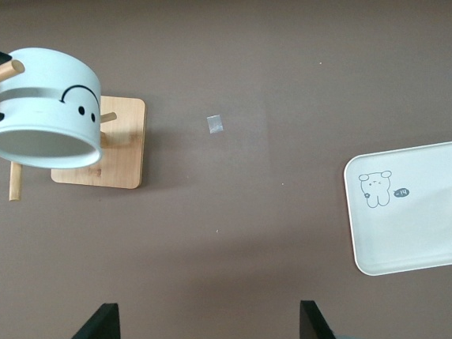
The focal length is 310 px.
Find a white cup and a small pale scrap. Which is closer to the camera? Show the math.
White cup: at (47, 111), depth ≈ 25.6 cm
Small pale scrap: at (213, 120), depth ≈ 54.5 cm
Compare the depths: 25.6 < 54.5
Closer: white cup
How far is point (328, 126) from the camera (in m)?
0.546
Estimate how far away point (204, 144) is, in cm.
54.6
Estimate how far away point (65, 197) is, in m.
0.549
